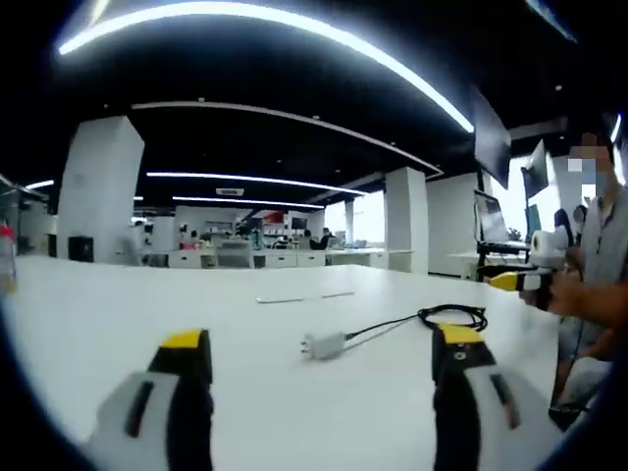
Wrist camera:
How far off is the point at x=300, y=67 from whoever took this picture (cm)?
The depth is 178.1 centimeters.

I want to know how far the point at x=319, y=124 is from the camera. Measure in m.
Its depth is about 2.771 meters.

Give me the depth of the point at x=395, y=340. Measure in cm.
The camera is 28.5 centimeters from the point at x=395, y=340.

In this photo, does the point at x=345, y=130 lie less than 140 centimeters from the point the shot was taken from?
No.

